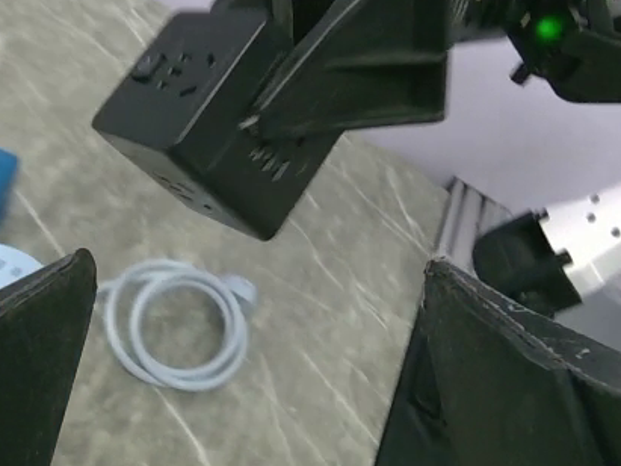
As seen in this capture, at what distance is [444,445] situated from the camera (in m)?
0.505

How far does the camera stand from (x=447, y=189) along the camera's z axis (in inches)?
32.69

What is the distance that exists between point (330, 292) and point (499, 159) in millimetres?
356

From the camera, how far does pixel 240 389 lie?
0.452m

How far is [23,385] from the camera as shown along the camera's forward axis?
10.8 centimetres

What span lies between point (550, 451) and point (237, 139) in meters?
0.137

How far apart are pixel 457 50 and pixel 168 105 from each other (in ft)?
1.984

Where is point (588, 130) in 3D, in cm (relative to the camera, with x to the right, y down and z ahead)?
(34.0, -12.5, 73.2)

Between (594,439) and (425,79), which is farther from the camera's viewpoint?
(425,79)

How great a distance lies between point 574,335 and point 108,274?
41.4cm

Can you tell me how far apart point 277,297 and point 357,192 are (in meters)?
0.211

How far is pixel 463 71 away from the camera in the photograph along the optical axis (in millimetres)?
735

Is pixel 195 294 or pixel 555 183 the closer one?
pixel 195 294

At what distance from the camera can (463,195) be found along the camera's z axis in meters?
0.799

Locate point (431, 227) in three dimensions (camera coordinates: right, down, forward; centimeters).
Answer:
(14.4, -0.7, 71.8)

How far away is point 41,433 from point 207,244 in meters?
0.416

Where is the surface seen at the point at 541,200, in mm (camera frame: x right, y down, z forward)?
(309, -44, 804)

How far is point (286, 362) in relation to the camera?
1.601ft

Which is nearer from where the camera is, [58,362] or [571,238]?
[58,362]

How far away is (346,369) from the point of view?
513 millimetres

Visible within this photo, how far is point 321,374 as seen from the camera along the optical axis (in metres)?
0.498

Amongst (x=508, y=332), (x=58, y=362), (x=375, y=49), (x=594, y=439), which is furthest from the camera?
(x=375, y=49)

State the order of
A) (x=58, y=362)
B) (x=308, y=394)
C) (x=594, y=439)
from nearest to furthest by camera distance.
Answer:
(x=594, y=439) → (x=58, y=362) → (x=308, y=394)
